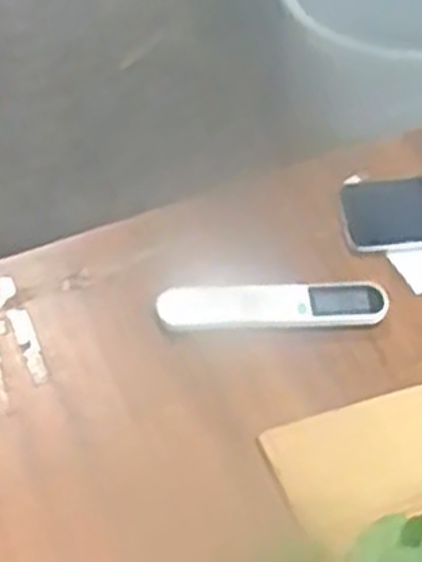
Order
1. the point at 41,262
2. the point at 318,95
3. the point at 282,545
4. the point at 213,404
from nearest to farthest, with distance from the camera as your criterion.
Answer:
the point at 282,545 < the point at 213,404 < the point at 41,262 < the point at 318,95

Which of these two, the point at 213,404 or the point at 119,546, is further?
the point at 213,404

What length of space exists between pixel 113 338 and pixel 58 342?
4.4 cm

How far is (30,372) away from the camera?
72.0cm

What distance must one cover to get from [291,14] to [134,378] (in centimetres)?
137.9

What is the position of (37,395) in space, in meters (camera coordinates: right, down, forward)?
(-0.132, 0.086, 0.711)

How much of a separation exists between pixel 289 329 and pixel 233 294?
0.174 ft

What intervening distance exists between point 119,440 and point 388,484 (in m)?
0.195

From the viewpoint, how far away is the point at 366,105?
1739 millimetres

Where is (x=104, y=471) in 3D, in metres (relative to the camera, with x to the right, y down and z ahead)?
(-0.076, 0.136, 0.672)

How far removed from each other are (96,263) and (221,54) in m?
1.361

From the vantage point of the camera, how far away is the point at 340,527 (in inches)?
25.71

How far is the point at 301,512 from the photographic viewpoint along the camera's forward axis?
2.168 feet

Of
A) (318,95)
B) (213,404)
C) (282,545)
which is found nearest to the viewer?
(282,545)

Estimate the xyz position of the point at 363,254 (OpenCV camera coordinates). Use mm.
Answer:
(128, -21, 822)

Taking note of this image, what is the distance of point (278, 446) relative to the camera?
686 mm

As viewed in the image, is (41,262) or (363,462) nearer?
(363,462)

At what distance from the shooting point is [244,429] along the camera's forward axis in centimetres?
69.3

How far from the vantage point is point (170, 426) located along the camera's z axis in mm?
698

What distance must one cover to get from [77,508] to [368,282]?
0.995 ft

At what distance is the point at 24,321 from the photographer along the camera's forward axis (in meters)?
0.745

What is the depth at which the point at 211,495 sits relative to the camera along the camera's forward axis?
660mm

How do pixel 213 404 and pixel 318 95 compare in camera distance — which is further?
pixel 318 95
